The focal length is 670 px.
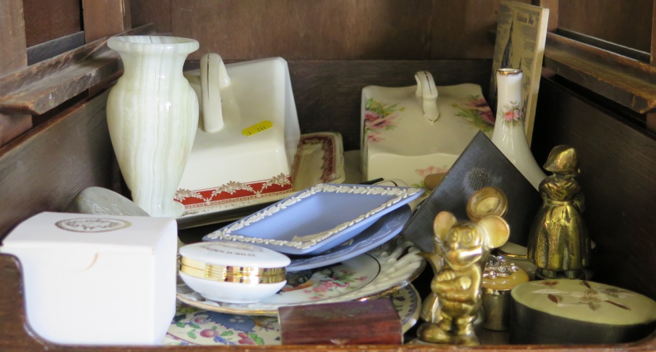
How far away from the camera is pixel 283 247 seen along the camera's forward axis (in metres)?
0.67

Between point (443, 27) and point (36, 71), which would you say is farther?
point (443, 27)

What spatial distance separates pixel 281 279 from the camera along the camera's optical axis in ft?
1.98

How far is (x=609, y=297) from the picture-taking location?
0.57m

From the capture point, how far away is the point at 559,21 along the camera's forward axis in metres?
1.15

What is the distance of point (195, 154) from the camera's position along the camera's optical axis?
87cm

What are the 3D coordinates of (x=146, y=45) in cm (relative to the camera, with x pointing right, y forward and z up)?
(-19, 71, 14)

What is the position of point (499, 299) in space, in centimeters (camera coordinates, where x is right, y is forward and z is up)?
(16, 62, -11)

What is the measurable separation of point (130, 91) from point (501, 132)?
434 mm

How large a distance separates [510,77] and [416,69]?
38 cm

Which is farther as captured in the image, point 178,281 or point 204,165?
point 204,165

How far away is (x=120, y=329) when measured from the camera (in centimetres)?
51

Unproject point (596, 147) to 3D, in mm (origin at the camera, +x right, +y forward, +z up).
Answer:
(302, 757, 32)

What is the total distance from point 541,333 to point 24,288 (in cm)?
41

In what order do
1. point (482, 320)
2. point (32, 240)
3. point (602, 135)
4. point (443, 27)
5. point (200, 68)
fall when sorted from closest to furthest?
1. point (32, 240)
2. point (482, 320)
3. point (602, 135)
4. point (200, 68)
5. point (443, 27)

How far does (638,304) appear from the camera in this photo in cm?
55

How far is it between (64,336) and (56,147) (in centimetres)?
23

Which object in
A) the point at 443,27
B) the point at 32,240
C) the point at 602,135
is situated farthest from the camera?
the point at 443,27

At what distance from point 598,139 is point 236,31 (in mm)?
654

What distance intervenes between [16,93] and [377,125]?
535 millimetres

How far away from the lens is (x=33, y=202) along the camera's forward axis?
60cm

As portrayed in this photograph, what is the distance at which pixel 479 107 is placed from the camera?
40.3 inches

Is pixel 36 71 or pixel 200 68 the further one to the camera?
pixel 200 68
